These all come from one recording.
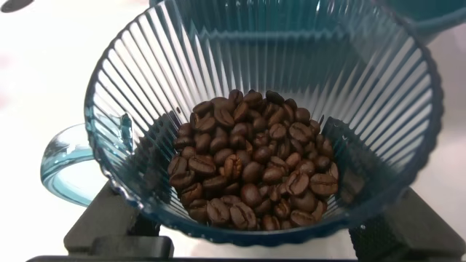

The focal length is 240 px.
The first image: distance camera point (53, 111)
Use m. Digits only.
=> 0.226
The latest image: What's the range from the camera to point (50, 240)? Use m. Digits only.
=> 0.160
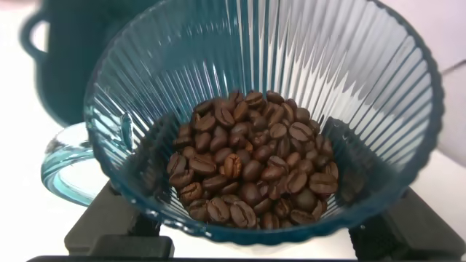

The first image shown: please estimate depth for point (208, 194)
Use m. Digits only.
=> 0.108
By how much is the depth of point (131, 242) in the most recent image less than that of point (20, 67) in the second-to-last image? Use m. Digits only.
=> 0.208
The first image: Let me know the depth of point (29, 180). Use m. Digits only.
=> 0.187
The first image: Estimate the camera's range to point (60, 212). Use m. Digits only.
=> 0.169
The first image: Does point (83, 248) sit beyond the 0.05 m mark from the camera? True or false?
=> True.
